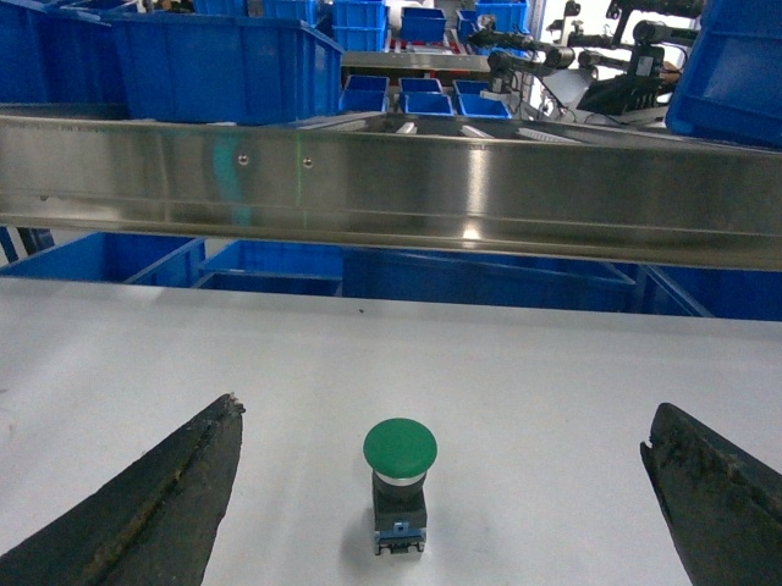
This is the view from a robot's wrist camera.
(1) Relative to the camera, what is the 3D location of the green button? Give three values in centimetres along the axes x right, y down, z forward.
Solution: (-0.1, 7.4, 24.7)
